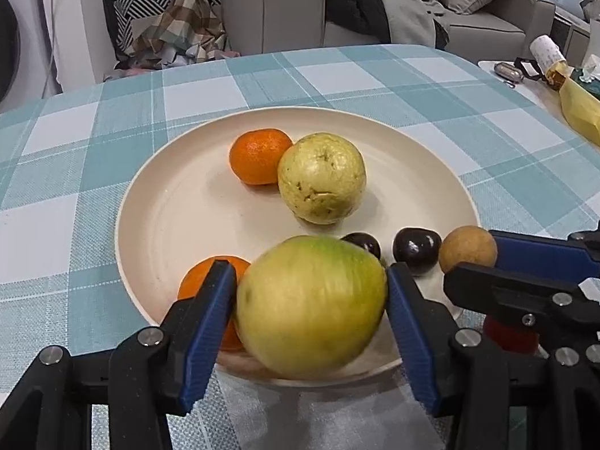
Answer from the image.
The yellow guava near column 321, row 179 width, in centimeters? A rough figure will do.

Approximately 5 cm.

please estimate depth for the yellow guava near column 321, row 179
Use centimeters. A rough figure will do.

Approximately 17 cm.

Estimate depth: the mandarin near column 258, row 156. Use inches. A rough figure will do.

Approximately 8 in.

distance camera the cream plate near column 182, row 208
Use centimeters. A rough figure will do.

Approximately 20 cm.

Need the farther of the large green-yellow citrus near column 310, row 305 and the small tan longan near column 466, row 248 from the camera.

The small tan longan.

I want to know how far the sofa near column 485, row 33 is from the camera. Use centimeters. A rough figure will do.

Approximately 114 cm.

